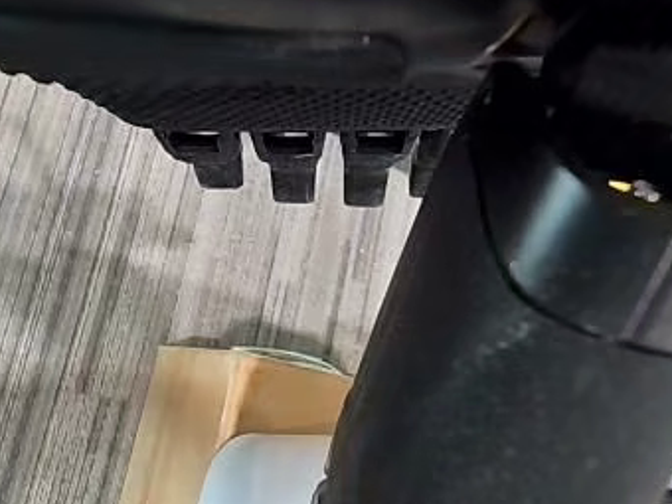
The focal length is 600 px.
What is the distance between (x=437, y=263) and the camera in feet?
0.247

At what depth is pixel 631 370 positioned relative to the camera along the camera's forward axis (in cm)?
6.8

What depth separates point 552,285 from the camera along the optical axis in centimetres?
6.6

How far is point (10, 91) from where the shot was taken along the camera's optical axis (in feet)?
1.731

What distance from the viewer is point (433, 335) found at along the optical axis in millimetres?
77

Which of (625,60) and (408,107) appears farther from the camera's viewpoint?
(408,107)

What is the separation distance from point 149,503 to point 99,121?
0.363 m

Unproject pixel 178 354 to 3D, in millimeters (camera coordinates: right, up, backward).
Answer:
(-155, -102, -593)

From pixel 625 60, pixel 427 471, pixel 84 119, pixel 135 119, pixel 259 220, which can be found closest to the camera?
pixel 625 60

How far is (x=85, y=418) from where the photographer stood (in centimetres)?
55.2

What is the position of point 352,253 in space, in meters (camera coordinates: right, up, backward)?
(0.021, -0.003, -0.721)

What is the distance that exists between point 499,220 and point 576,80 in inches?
0.67

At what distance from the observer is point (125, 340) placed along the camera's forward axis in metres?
0.571

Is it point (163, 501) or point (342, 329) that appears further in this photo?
point (342, 329)

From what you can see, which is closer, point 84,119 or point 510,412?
point 510,412

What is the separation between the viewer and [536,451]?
0.247ft

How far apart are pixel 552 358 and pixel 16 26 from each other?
0.067 metres

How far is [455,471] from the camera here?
0.080 metres

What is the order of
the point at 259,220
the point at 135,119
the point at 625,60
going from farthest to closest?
1. the point at 259,220
2. the point at 135,119
3. the point at 625,60

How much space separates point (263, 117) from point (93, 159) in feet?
1.677

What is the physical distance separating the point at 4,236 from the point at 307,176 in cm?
44.0

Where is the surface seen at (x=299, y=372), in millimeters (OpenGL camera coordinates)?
(-29, -98, -487)

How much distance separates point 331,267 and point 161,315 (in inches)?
8.11
